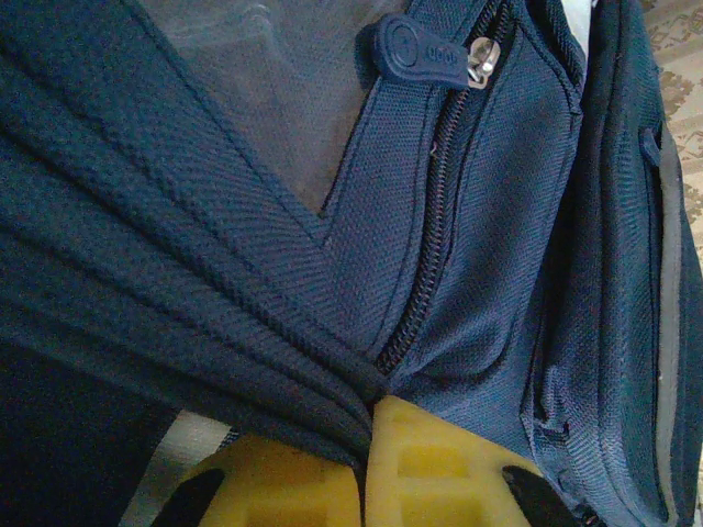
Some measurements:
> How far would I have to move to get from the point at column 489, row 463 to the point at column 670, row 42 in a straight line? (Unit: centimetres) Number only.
66.5
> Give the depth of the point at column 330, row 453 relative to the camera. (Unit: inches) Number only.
2.7
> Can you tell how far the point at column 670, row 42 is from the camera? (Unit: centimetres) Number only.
52.5
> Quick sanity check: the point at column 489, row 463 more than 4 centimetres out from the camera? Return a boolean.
true
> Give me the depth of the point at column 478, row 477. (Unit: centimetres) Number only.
6.1
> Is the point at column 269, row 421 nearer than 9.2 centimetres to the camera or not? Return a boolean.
true
